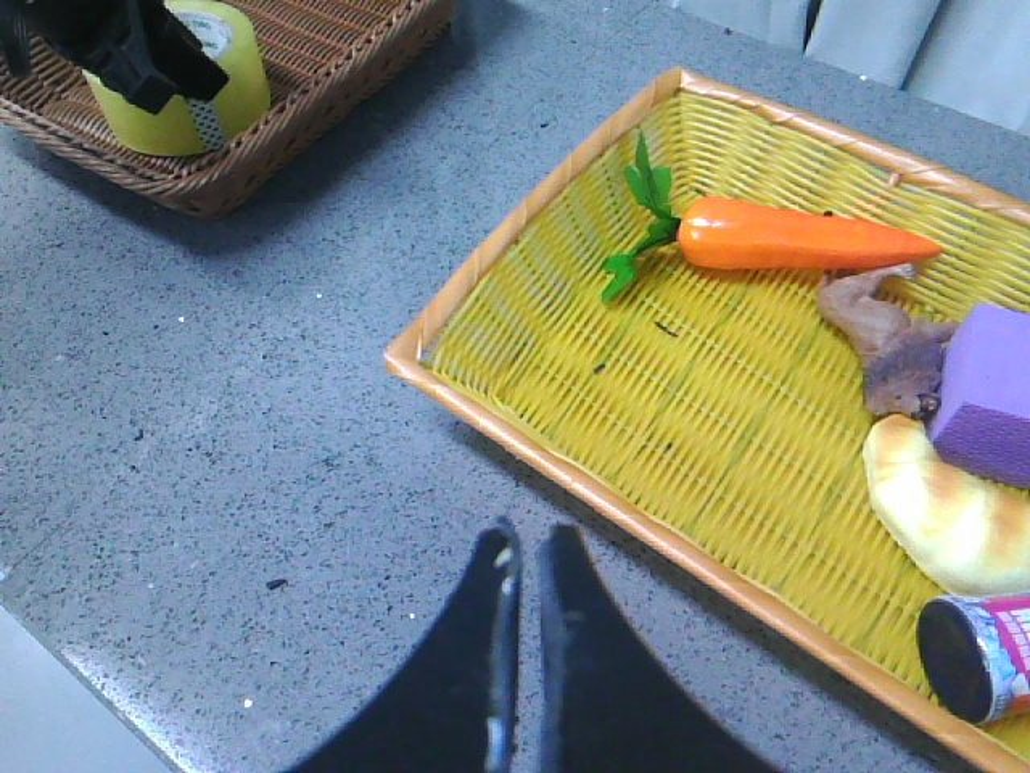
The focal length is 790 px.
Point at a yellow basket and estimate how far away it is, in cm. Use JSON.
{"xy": [692, 406], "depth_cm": 42.3}
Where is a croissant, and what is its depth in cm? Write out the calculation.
Position in the image: (959, 524)
Edge pixels: (912, 559), (975, 475)
Size in the image = √((975 − 912)² + (559 − 475)²) = 105 px
Physical size ≈ 4.7 cm
Distance = focal length × physical size / size in the image = 790 × 4.7 / 105 = 35.4 cm
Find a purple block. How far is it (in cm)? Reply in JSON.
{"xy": [982, 422], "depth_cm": 36.4}
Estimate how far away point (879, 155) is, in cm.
44.8
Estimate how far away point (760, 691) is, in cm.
34.6
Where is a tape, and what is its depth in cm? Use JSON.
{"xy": [190, 128], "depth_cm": 50.7}
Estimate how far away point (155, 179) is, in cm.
44.1
